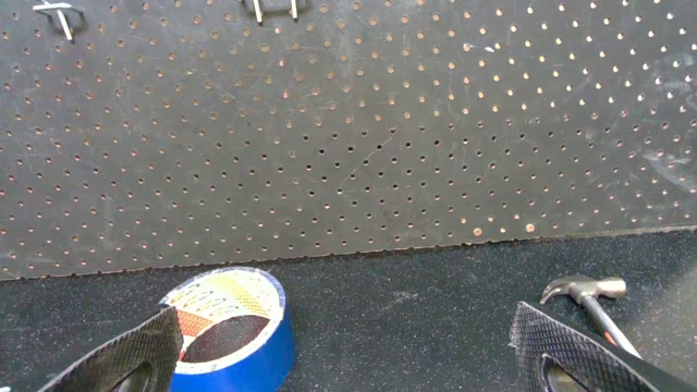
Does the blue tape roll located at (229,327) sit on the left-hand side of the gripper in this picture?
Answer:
Yes
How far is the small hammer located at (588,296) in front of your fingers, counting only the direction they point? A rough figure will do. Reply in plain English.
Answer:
Looking down the gripper's axis, the fingertips are behind the small hammer located at (588,296) by 13 cm.
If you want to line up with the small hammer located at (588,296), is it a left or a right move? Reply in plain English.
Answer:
In the photo, the small hammer located at (588,296) is found to the right of the gripper.
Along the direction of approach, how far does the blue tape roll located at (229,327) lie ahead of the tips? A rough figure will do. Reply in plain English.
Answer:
The axial distance from the jaws to the blue tape roll located at (229,327) is 13 cm.
